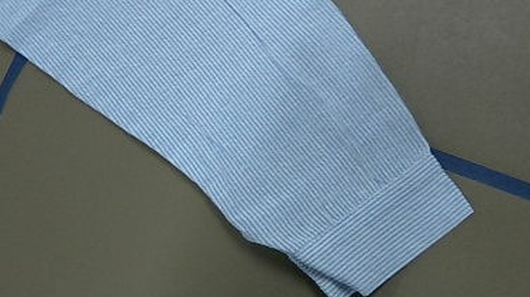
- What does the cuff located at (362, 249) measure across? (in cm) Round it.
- 4 cm
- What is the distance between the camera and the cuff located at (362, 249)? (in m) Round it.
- 0.38 m
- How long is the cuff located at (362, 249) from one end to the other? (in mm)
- 100 mm
